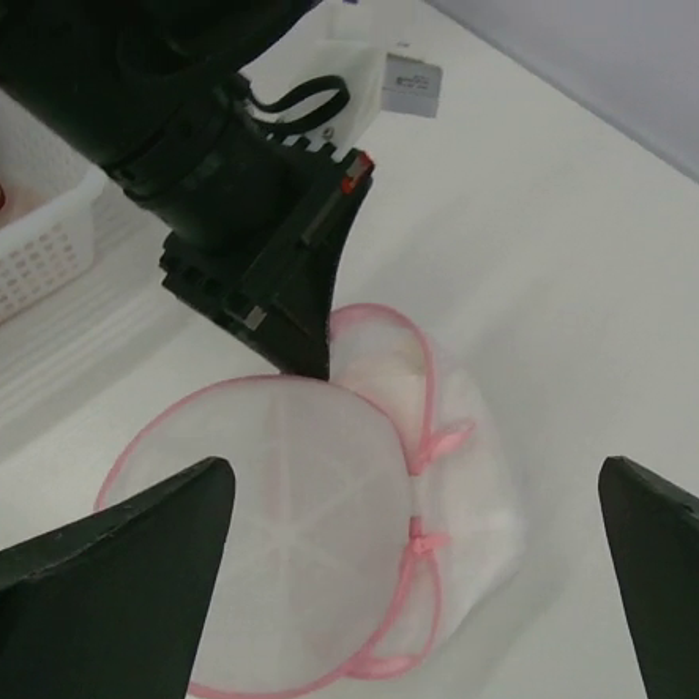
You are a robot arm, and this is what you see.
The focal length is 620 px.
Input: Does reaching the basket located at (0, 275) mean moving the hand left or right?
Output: left
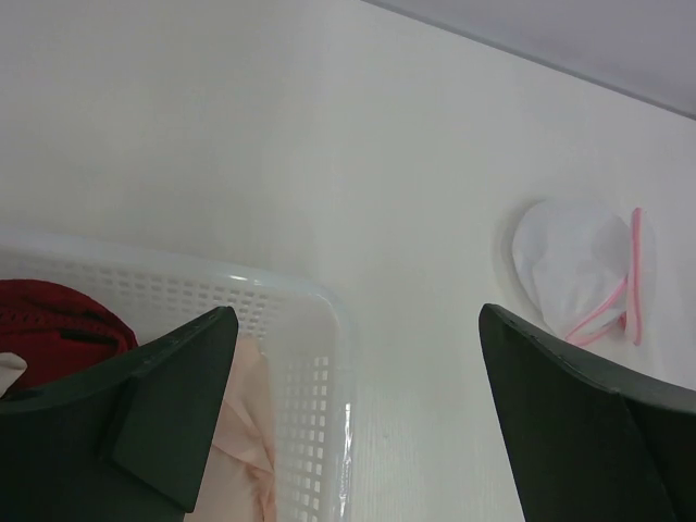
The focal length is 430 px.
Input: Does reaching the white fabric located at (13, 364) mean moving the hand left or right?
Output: left
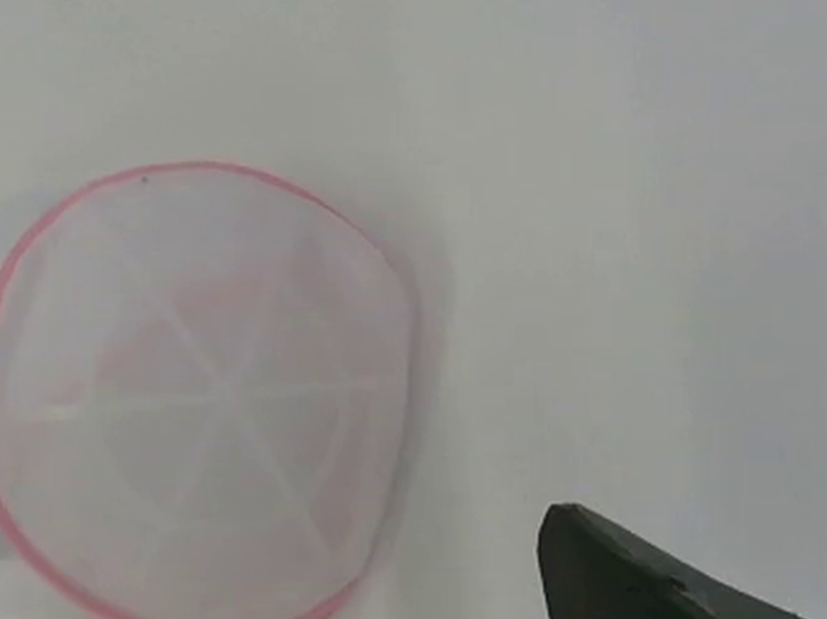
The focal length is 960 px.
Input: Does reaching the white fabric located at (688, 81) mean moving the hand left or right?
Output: right
